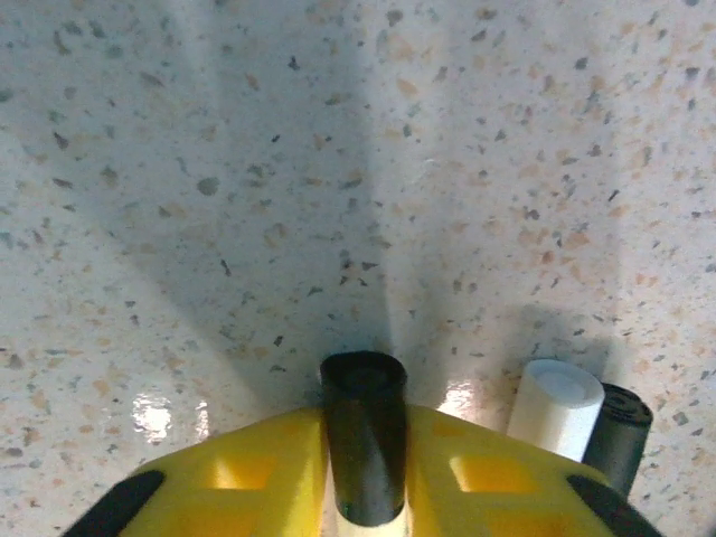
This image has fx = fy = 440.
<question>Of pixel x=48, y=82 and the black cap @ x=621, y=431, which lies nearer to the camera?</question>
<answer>That would be pixel x=48, y=82.</answer>
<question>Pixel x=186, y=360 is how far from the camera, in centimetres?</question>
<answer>8.3 centimetres, roughly.</answer>
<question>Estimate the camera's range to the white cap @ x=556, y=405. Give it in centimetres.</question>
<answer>Around 8.3 centimetres.</answer>
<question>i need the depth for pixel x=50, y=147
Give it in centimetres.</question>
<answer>I'd say 6.8 centimetres.</answer>
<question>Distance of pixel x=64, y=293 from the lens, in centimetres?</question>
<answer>Roughly 7.6 centimetres.</answer>
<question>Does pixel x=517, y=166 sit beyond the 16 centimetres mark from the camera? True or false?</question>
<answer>false</answer>
